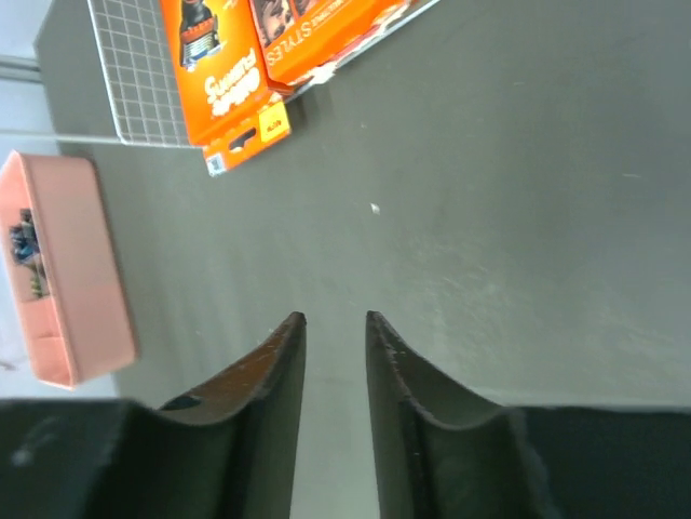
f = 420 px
What's the depth of the spot at pixel <289, 462> in this frame? Reply in plain English.
Its depth is about 101 mm.

Which sits further from the lens, the spot at pixel <71, 334> or the spot at pixel <28, 330>? Reply in plain English.
Probably the spot at pixel <28, 330>.

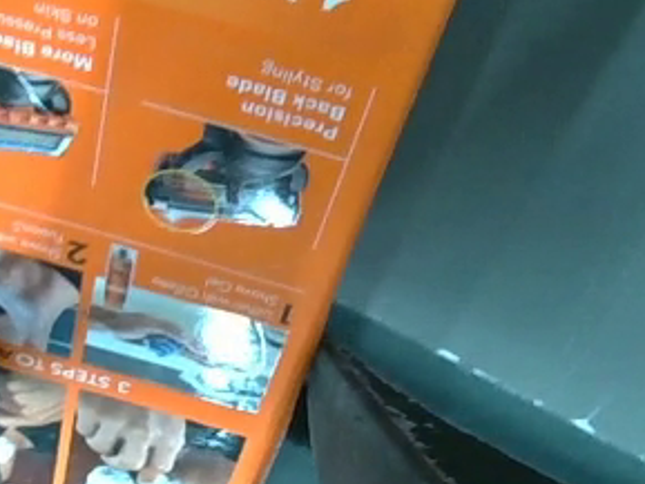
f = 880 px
What's the depth of the spot at pixel <295, 45> in this frame? Reply in plain English.
Its depth is about 103 mm.

Which sits further from the lens, the spot at pixel <264, 344> or the spot at pixel <623, 465>? Reply in plain English.
Probably the spot at pixel <623, 465>.

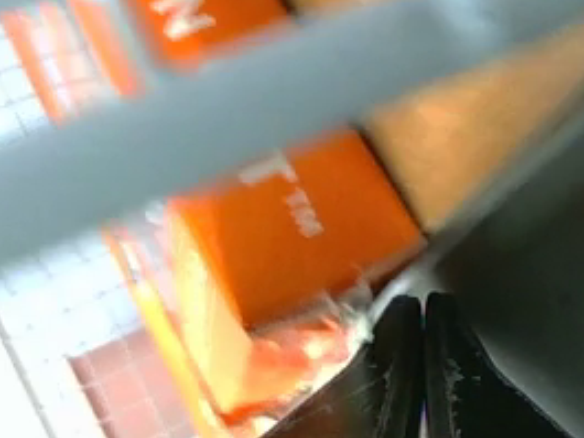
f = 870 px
What's the depth of the spot at pixel <483, 117> in this frame? Reply in plain English.
Its depth is about 82 mm.

Which sits further from the lens, the spot at pixel <477, 304> or the spot at pixel <428, 375>? Reply in plain English.
Probably the spot at pixel <477, 304>.

